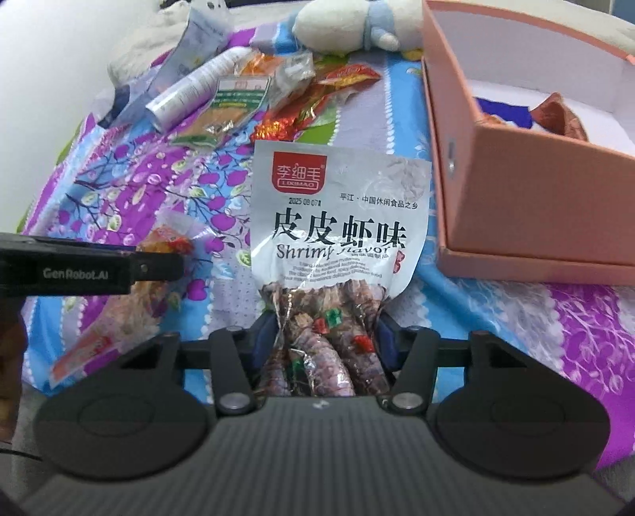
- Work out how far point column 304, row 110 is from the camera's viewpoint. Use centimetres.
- 32.3 cm
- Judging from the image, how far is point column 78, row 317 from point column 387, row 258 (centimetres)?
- 30.4 cm
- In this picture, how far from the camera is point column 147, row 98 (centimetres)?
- 36.9 cm
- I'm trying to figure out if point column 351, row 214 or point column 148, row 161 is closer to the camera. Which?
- Point column 351, row 214
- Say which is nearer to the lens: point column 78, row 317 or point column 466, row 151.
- Point column 466, row 151
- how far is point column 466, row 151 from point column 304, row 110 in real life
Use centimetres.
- 25.5 cm
